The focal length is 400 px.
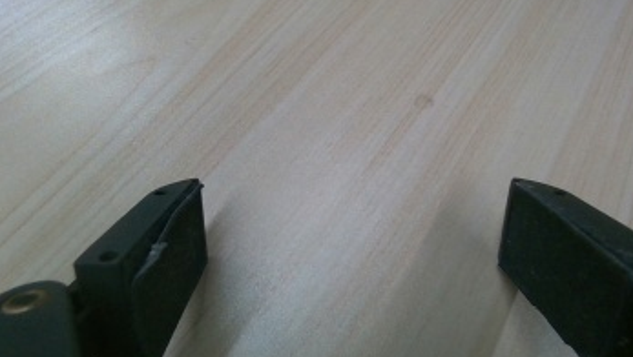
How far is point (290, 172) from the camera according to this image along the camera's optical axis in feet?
0.389

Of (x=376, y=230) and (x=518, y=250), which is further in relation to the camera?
(x=376, y=230)

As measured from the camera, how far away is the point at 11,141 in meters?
0.123

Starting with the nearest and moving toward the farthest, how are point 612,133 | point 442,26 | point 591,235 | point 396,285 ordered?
point 591,235
point 396,285
point 612,133
point 442,26

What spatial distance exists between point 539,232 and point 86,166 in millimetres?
122

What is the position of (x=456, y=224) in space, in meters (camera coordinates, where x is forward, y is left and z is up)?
(0.111, -0.039, -0.013)

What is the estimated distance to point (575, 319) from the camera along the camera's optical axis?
0.230 ft

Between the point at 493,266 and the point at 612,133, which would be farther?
the point at 612,133

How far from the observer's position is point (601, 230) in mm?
68

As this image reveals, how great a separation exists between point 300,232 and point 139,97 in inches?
2.85

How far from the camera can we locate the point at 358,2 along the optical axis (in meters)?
0.155

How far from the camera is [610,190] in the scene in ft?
0.380

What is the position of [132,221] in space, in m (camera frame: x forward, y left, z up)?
(0.073, 0.034, -0.008)

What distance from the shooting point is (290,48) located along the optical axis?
143 millimetres

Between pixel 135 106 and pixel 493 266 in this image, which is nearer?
pixel 493 266

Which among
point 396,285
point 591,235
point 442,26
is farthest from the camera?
point 442,26

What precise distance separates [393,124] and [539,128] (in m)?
0.047

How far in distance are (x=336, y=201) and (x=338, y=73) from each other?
49 millimetres

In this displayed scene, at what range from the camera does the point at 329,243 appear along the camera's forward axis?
10.8 centimetres

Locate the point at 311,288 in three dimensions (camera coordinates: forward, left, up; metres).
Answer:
(0.102, 0.001, -0.028)

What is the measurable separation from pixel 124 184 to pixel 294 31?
0.264 feet

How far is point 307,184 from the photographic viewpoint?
0.383ft
